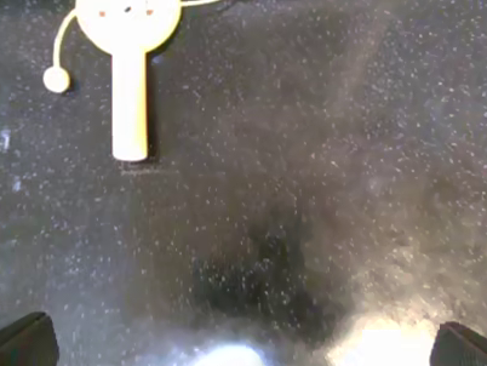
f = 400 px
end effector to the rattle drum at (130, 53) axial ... 0.121 metres.
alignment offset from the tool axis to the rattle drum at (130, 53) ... Left 0.055 metres, up 0.048 metres.
